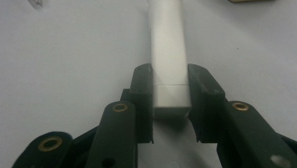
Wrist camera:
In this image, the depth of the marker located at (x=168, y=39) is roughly 91 mm.
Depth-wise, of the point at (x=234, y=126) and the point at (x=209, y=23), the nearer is the point at (x=234, y=126).
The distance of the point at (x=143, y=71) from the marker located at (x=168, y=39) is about 21 mm.
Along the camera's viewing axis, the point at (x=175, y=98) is 79 mm out.
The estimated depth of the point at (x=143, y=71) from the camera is 86 mm.
